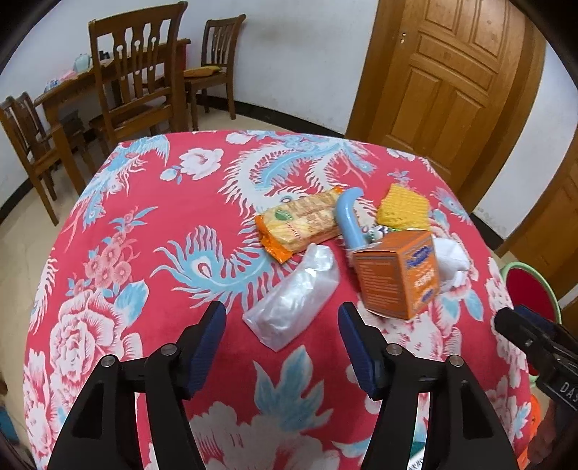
Of the blue curved tube at pixel <354, 239> and the orange box at pixel <396, 270>, the camera is closer to the orange box.
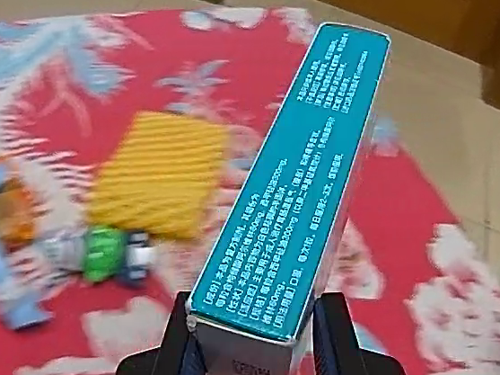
Of the teal medicine carton at pixel <265, 274> and the yellow sponge at pixel <154, 185>, the camera is closer to the teal medicine carton.
